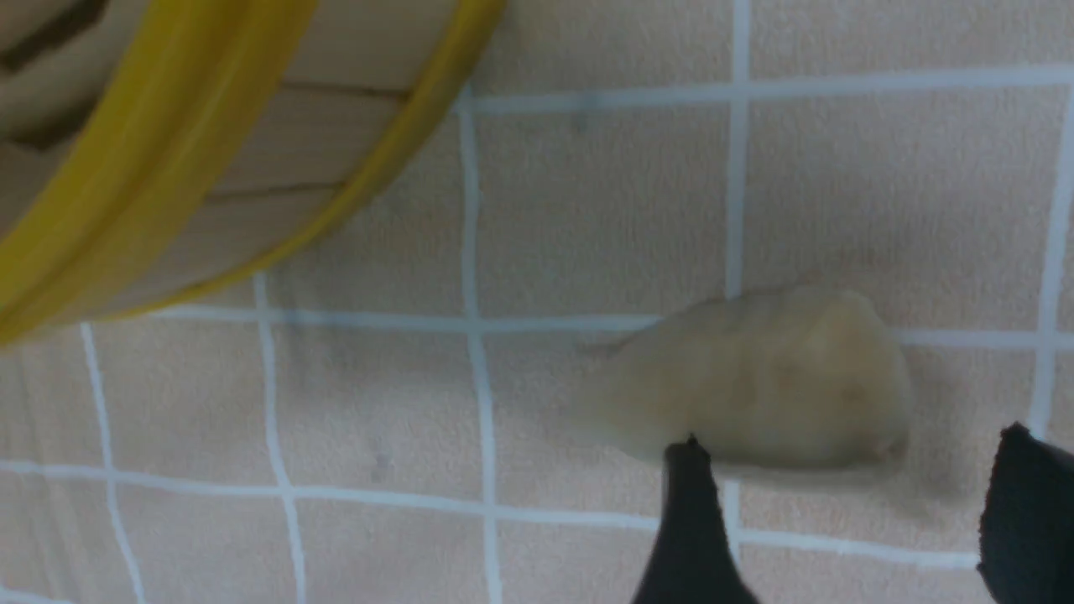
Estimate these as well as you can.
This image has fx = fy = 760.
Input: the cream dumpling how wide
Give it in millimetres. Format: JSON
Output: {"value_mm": 30}
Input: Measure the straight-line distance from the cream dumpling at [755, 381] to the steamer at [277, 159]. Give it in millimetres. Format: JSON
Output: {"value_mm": 84}
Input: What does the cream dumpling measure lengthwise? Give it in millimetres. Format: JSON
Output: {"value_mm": 56}
